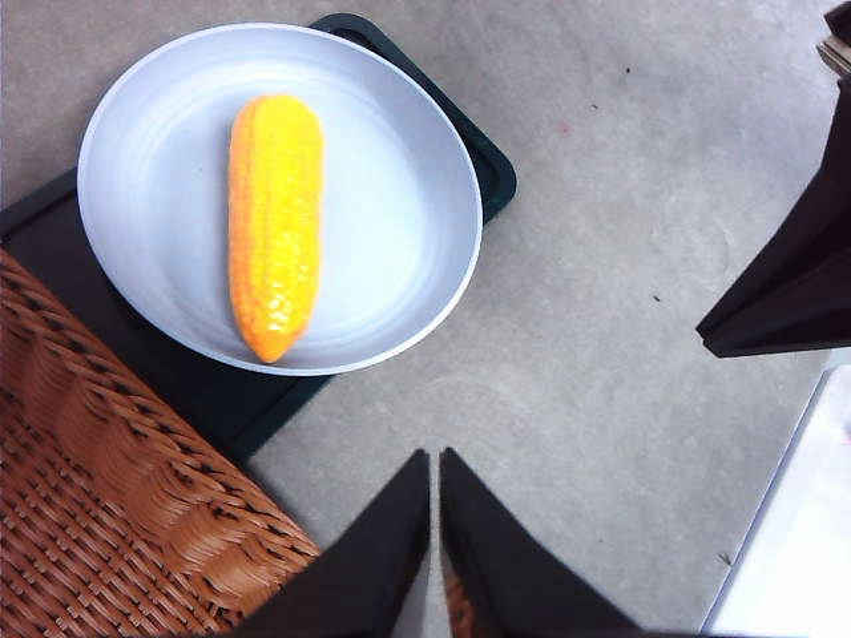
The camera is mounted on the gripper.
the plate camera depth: 36.7 cm
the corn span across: 4.3 cm
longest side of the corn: 13.9 cm
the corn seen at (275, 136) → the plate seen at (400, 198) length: 8.8 cm
